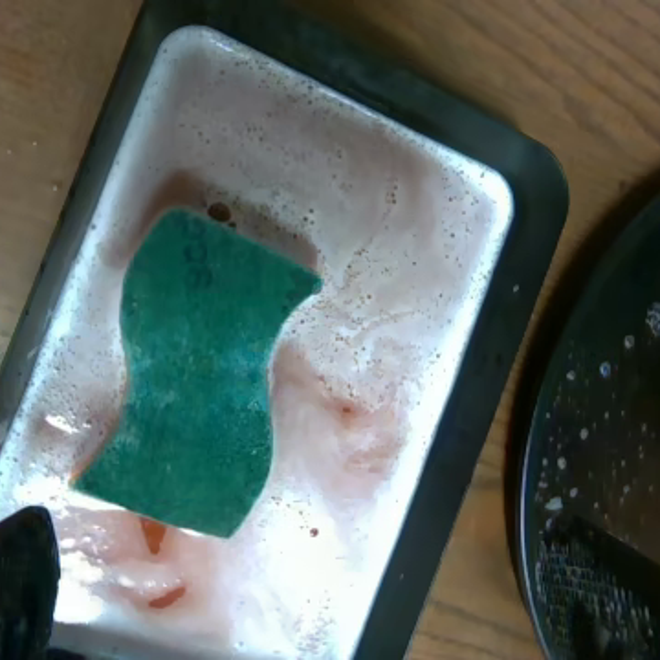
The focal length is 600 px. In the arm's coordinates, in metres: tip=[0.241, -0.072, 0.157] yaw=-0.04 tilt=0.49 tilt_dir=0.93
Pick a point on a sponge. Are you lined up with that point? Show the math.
Sponge: at (215, 290)
Where the gripper would land: (190, 397)
Offset right in the picture: about 0.010 m
Offset up in the picture: about 0.041 m
Picture right, in the arm's axes = (cos(yaw), sin(yaw)) = (cos(-0.04), sin(-0.04)) = (0.999, -0.040)
Picture up, in the arm's axes = (-sin(yaw), cos(yaw)) = (0.040, 0.999)
Move = offset right * picture right + offset up * picture up = 0.010 * (0.999, -0.040) + 0.041 * (0.040, 0.999) = (0.012, 0.041) m
Target = tip + move = (0.241, -0.072) + (0.012, 0.041) = (0.253, -0.031) m
Length of the move = sqrt(0.012^2 + 0.041^2) = 0.043 m
Lined up (within 0.02 m)? 0.043 >= 0.02, so no
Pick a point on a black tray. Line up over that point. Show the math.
Black tray: at (517, 156)
Where the gripper would land: (190, 397)
Offset right in the picture: about 0.152 m
Offset up in the picture: about 0.105 m
Picture right, in the arm's axes = (cos(yaw), sin(yaw)) = (cos(-0.04), sin(-0.04)) = (0.999, -0.040)
Picture up, in the arm's axes = (-sin(yaw), cos(yaw)) = (0.040, 0.999)
Move = offset right * picture right + offset up * picture up = 0.152 * (0.999, -0.040) + 0.105 * (0.040, 0.999) = (0.156, 0.099) m
Target = tip + move = (0.241, -0.072) + (0.156, 0.099) = (0.397, 0.027) m
Length of the move = sqrt(0.156^2 + 0.099^2) = 0.185 m
Lined up already (within 0.02 m)? 0.185 >= 0.02, so no
